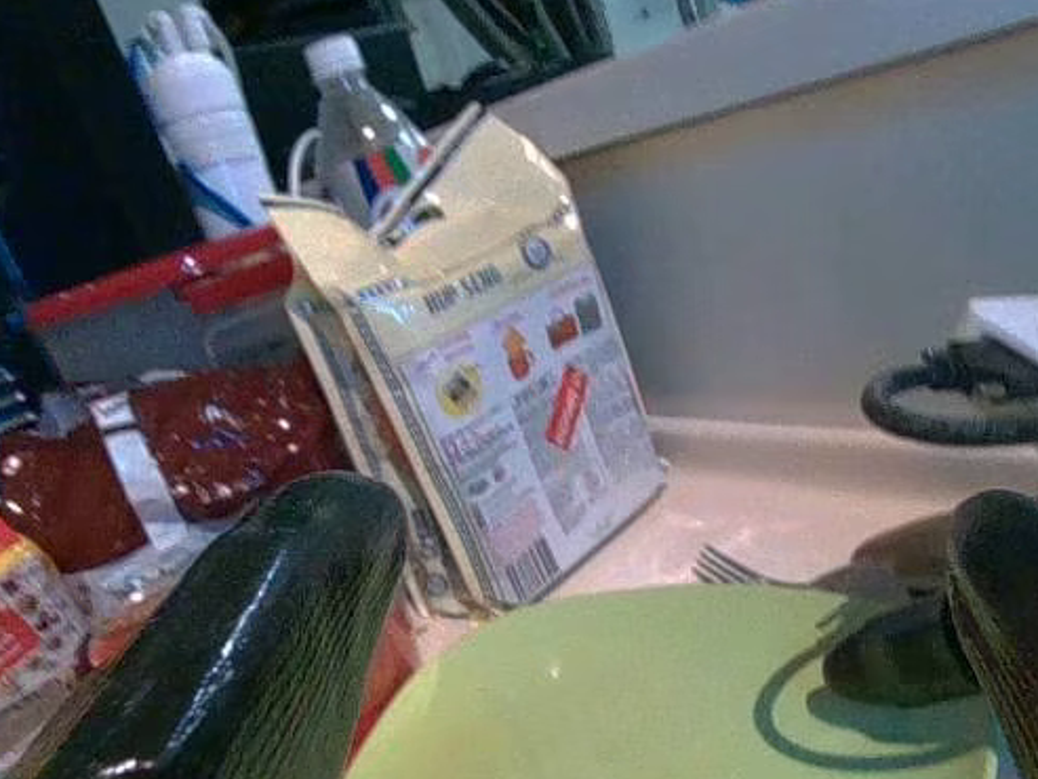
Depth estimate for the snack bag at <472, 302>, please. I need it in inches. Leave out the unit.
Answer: 15.8
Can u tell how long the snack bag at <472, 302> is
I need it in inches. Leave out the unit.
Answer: 8.5
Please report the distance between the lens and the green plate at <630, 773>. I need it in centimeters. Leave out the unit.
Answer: 29.8
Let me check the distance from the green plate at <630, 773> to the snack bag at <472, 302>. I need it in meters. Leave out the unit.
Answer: 0.221
